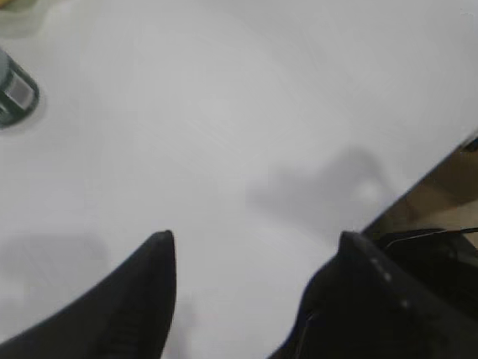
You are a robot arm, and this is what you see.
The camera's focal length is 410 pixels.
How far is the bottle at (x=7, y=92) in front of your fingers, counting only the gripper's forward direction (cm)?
Looks like 23.7 cm.
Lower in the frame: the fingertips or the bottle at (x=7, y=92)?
In the frame, the fingertips appear lower than the bottle at (x=7, y=92).
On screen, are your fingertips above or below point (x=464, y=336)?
In the 2D image, the fingertips are above point (x=464, y=336).
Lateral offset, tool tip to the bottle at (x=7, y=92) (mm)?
From here, 201 mm to the left.
